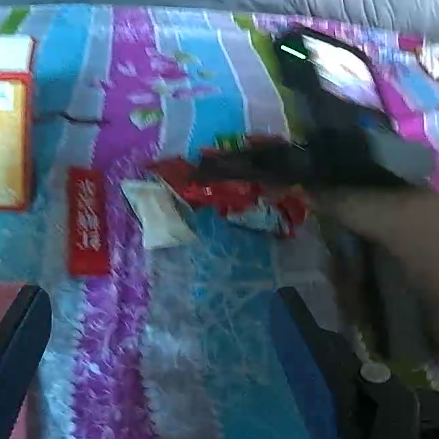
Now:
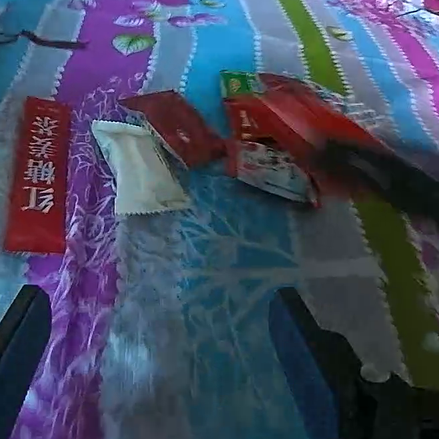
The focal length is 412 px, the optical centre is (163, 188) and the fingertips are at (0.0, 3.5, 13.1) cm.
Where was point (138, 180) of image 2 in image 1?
[158, 224]
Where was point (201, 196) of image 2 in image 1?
[204, 232]
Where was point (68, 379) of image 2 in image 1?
[121, 353]
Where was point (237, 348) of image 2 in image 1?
[233, 333]
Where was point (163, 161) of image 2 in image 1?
[175, 208]
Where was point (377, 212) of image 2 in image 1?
[338, 235]
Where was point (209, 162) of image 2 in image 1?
[208, 207]
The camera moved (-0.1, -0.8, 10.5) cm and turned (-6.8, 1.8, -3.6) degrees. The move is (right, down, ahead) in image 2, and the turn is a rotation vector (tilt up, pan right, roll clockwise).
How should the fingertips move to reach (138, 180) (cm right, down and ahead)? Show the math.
Match in image 1: (158, 224)
Lens distortion: small
With the camera's turn undone = (158, 224) rotated by (6.8, -1.8, 3.6) degrees = (144, 174)
Disparity in x = 144 - 138 = 6 px, too small to triangulate
Depth by eye ≈ 26.1 cm
Right of the camera = (x - centre x) · depth / focal length = (138 - 163) · 26.1 / 412 = -1.6 cm
Down from the camera = (y - centre y) · depth / focal length = (180 - 188) · 26.1 / 412 = -0.5 cm
Offset = (right, down, depth) - fingertips = (-1.6, -0.5, 26.1) - (0.0, 3.5, 13.1) = (-1.6, -4.0, 13.0) cm
If I closed now, would that point be between the fingertips? no
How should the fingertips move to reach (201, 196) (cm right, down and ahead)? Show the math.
Match in image 1: (204, 232)
Lens distortion: small
With the camera's turn undone = (204, 232) rotated by (6.8, -1.8, 3.6) degrees = (189, 185)
Disparity in x = 189 - 201 = -12 px
Pixels from centre = 189 - 163 = 26 px
Depth = (focal length · move right - pixels from centre · move ahead) / disparity = (412 · (-0.1) - 26 · 10.5) / (-12) = (-41.2 - 273) / (-12) = -314.2 / (-12) = 26.2 cm
Right of the camera = (x - centre x) · depth / focal length = (201 - 163) · 26.2 / 412 = 2.4 cm
Down from the camera = (y - centre y) · depth / focal length = (196 - 188) · 26.2 / 412 = 0.5 cm
Offset = (right, down, depth) - fingertips = (2.4, 0.5, 26.2) - (0.0, 3.5, 13.1) = (2.4, -3.0, 13.1) cm
If I closed now, would that point be between the fingertips? no
